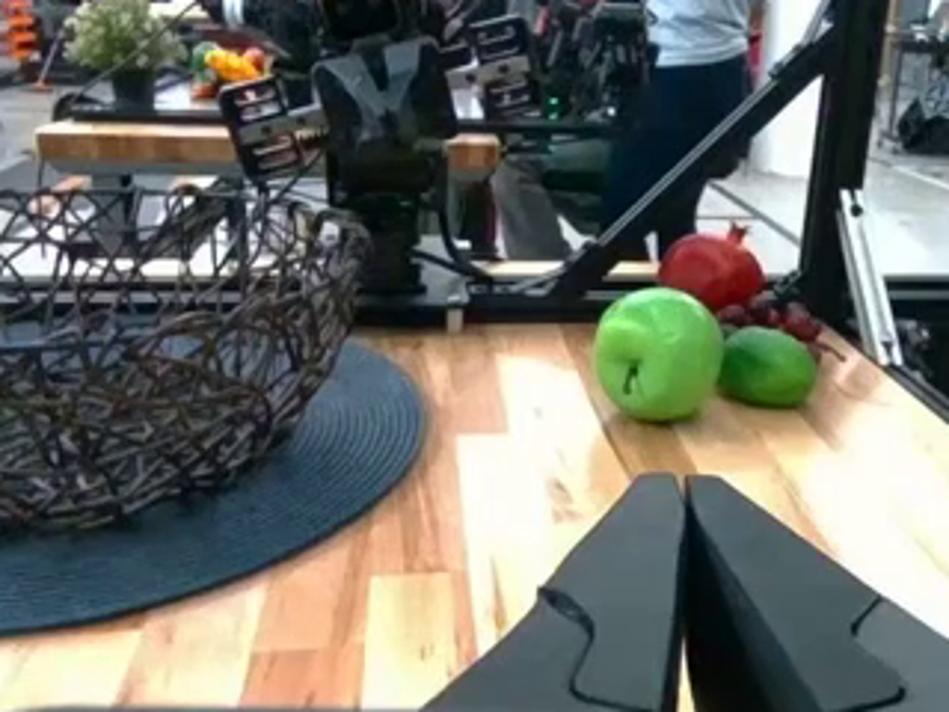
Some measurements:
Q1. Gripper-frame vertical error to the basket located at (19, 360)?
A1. Down: 72 millimetres.

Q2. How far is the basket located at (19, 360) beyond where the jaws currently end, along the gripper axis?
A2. About 248 millimetres.

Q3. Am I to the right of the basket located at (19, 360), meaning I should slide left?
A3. Yes.

